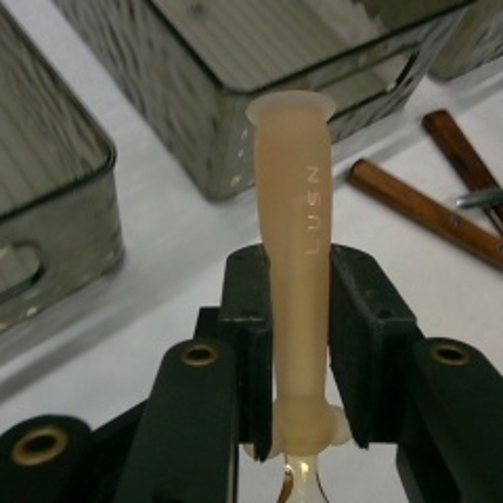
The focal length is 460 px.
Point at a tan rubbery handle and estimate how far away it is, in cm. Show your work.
Location: (288, 114)
Opposite edges: (290, 91), (294, 453)
Size in pixels = sqrt((294 - 290)**2 + (453 - 91)**2) = 362 px
Physical size ~ 7.3 cm
Distance = focal length * physical size / size in pixels = 460 * 7.3 / 362 = 9.3 cm
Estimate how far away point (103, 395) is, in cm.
18.1
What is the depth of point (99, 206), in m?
0.15
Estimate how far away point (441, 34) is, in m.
0.22
